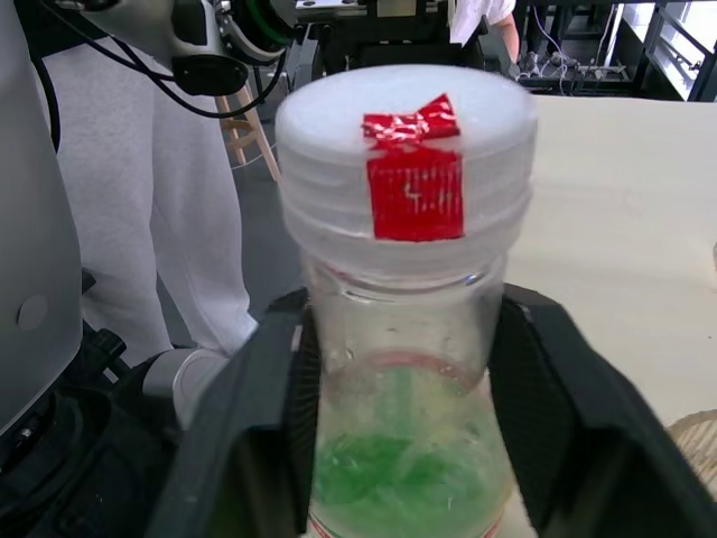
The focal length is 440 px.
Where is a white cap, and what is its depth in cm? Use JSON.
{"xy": [325, 150], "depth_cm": 5.8}
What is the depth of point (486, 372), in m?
0.088
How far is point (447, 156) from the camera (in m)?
0.059
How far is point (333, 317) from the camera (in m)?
0.077
